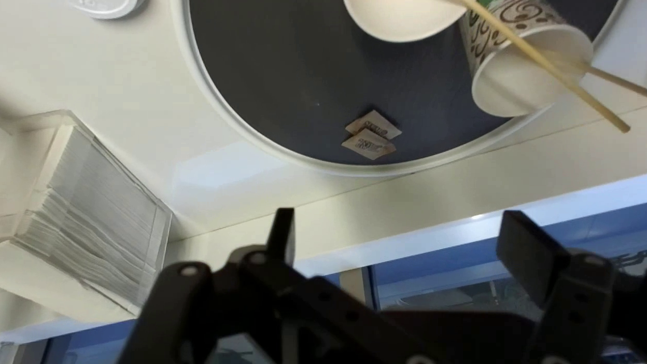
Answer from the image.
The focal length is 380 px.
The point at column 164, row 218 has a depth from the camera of 66.6 centimeters.
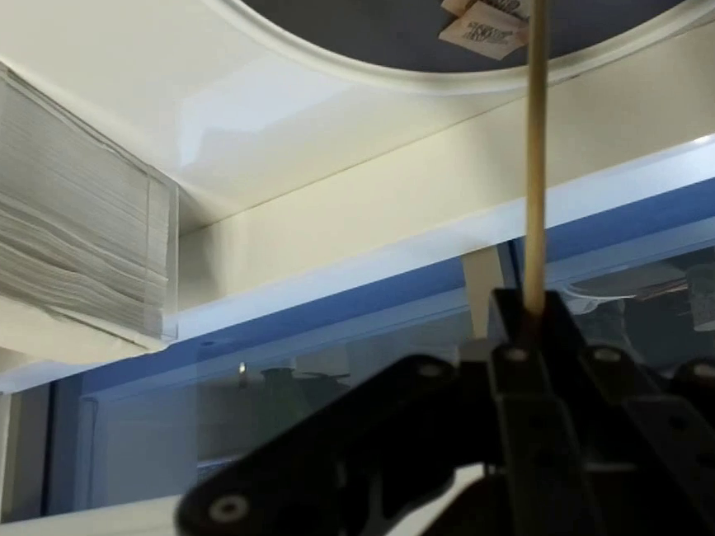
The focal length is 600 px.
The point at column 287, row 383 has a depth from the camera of 135.8 centimeters.
